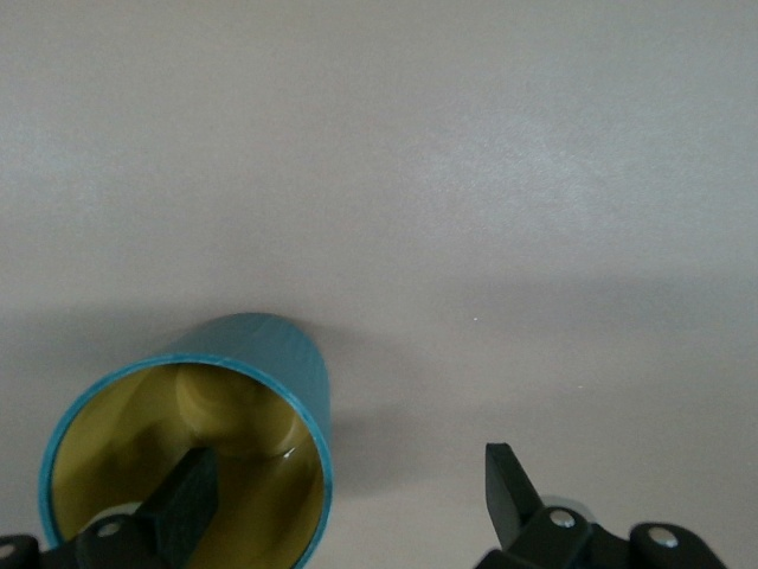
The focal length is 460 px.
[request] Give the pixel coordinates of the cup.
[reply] [243, 427]
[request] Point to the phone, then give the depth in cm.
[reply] No phone in this image
